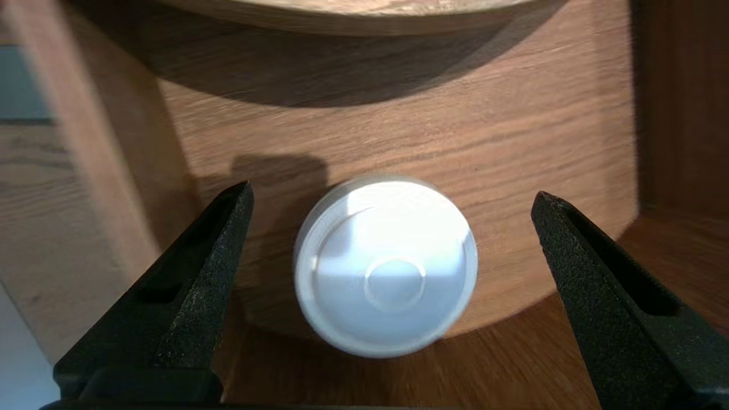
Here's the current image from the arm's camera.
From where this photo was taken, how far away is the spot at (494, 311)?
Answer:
0.230m
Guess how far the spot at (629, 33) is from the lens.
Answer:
0.209m
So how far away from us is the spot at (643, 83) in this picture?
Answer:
0.214m
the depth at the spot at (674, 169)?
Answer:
0.209m
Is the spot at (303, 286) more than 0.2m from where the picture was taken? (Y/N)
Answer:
N
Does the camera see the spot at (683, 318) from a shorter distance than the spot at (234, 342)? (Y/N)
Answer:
Y
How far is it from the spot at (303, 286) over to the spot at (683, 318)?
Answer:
0.120m
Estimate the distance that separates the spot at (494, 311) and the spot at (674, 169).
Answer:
0.129m
